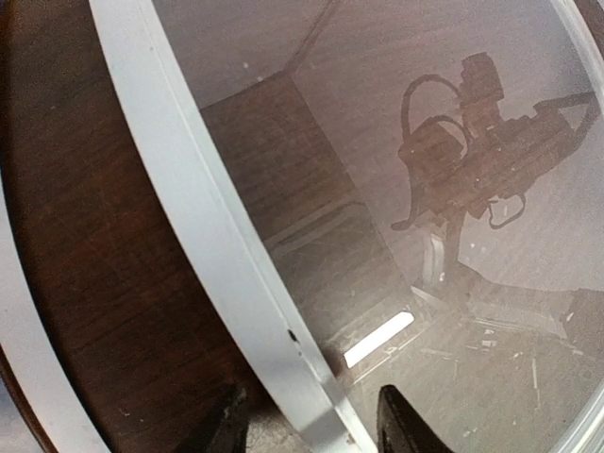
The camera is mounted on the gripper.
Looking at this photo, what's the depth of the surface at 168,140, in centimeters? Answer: About 9 cm
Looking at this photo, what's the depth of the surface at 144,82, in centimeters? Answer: About 9 cm
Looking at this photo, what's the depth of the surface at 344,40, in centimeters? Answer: About 11 cm
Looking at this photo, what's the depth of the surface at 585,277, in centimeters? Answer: About 16 cm
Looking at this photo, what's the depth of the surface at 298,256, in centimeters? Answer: About 10 cm
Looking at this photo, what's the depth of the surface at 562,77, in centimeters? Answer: About 16 cm
